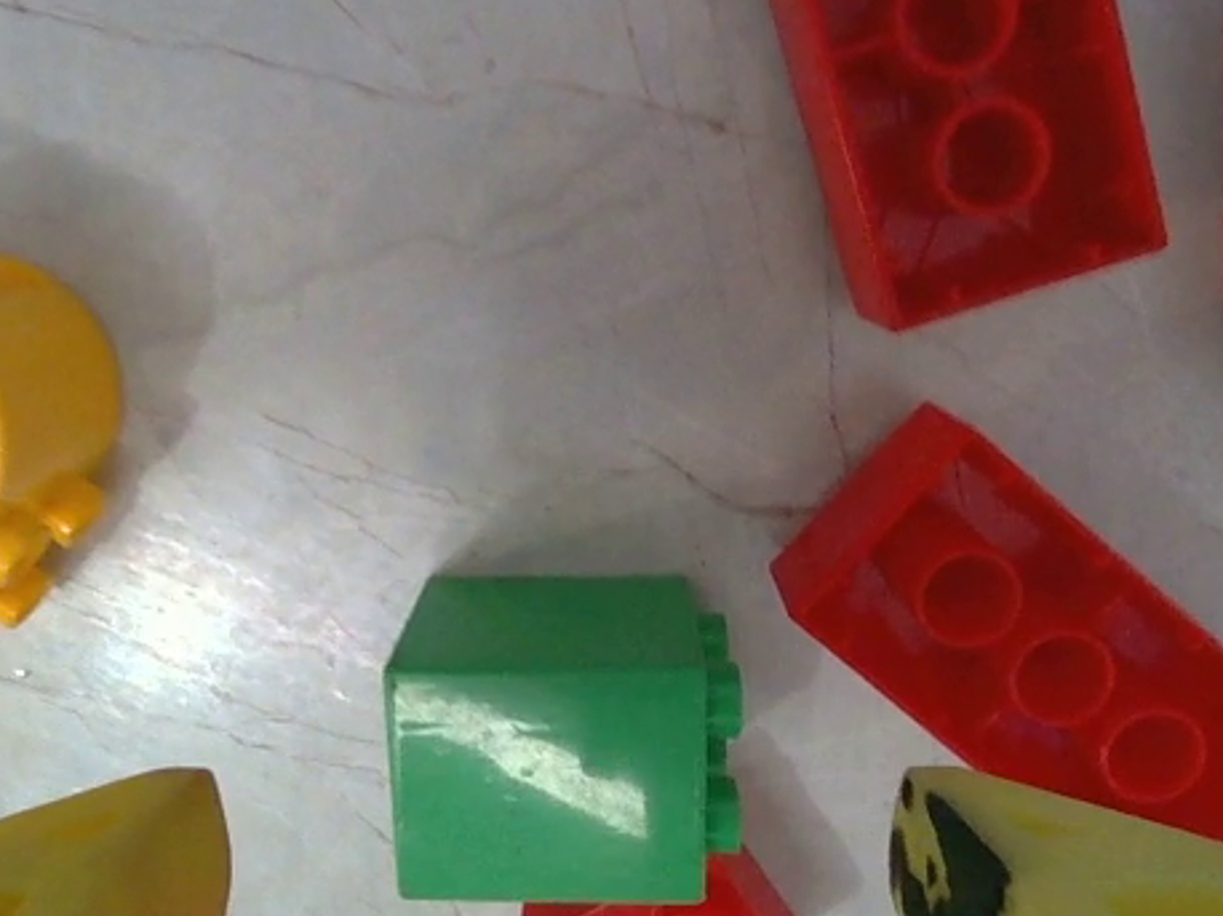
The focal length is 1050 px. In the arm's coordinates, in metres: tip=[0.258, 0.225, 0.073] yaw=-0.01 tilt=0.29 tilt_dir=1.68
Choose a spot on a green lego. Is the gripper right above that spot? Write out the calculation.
Green lego: at (548, 735)
Where the gripper would land: (565, 682)
Error right in the picture ≈ -0.002 m
Error up in the picture ≈ -0.007 m
Picture right, in the arm's axes = (cos(yaw), sin(yaw)) = (cos(-0.01), sin(-0.01)) = (1.000, -0.010)
Picture up, in the arm's axes = (-sin(yaw), cos(yaw)) = (0.010, 1.000)
Move = error right × picture right + error up × picture up = -0.002 × (1.000, -0.010) + (-0.007) × (0.010, 1.000) = (-0.002, -0.007) m
Target = tip + move = (0.258, 0.225) + (-0.002, -0.007) = (0.256, 0.218) m
Distance to move = √((-0.002)² + (-0.007)²) = 0.007 m
Lined up (within 0.02 m)? 0.007 < 0.02, so yes
